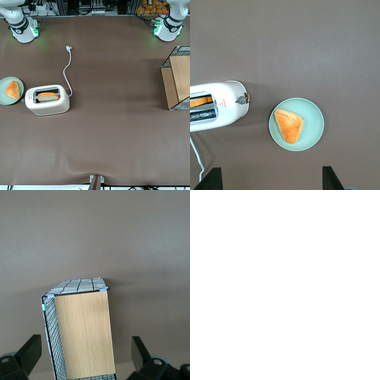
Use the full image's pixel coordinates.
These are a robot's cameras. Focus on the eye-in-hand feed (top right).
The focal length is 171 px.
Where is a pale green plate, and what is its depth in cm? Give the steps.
Pixel: (313, 133)
Endpoints: (269, 124), (324, 124)
Span in the image = 324 - 269 = 55 px
Physical span ~ 20.3 cm
Depth = focal length * physical span / span in the image = 171 * 20.3 / 55 = 63.1 cm
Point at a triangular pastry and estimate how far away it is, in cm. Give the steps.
Pixel: (289, 125)
Endpoints: (276, 120), (300, 132)
Span in the image = sqrt((300 - 276)**2 + (132 - 120)**2) = 27 px
Physical span ~ 10.1 cm
Depth = focal length * physical span / span in the image = 171 * 10.1 / 27 = 64.0 cm
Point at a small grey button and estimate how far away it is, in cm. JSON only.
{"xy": [242, 99], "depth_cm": 49.5}
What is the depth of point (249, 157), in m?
0.671
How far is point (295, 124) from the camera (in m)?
0.598
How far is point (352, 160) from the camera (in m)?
0.663
